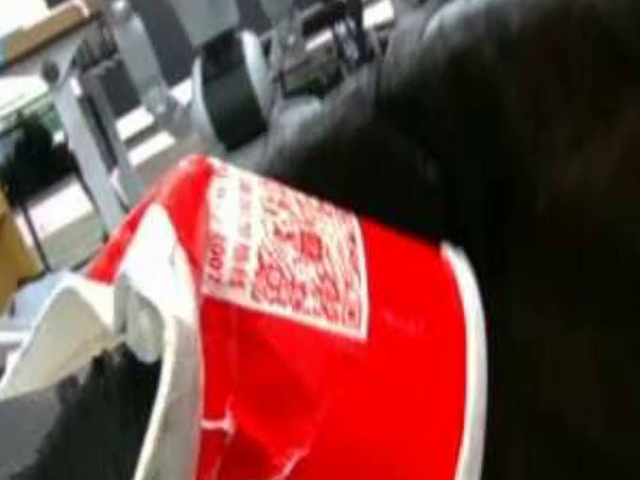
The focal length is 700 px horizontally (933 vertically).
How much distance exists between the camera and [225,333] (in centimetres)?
12.7

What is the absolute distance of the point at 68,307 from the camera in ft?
0.403

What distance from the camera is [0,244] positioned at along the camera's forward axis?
2.332 metres

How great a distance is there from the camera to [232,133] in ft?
7.804

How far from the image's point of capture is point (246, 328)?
12.9cm

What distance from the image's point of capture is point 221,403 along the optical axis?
0.411 ft

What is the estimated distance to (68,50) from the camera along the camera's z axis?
2.810 metres

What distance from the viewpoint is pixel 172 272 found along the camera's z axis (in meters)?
0.120

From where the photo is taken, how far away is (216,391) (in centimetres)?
12.5
